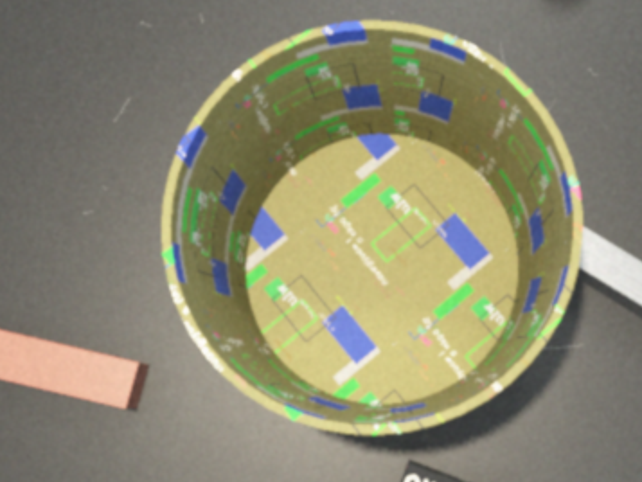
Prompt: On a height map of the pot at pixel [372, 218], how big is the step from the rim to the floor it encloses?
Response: 9.9 centimetres

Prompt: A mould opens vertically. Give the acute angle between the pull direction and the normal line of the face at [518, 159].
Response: 87 degrees

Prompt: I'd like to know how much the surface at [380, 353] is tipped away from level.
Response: 0 degrees

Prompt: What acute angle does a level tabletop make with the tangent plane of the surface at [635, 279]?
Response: 0 degrees

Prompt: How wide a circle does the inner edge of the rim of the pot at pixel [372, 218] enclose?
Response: 12.2 centimetres

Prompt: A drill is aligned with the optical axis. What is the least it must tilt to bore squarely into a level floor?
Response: 11 degrees

